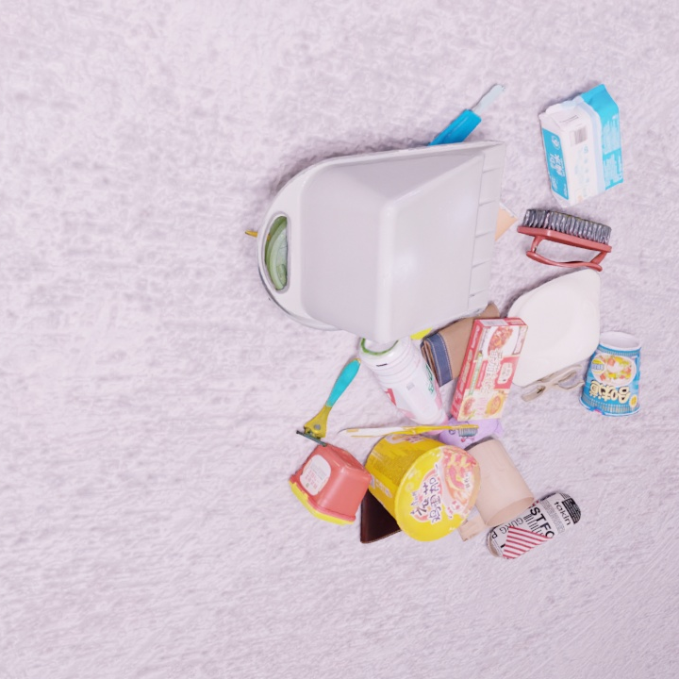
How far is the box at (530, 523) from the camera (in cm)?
145.2
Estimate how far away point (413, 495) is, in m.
1.139
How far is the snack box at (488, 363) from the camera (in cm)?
119.0
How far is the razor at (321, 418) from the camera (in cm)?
111.5
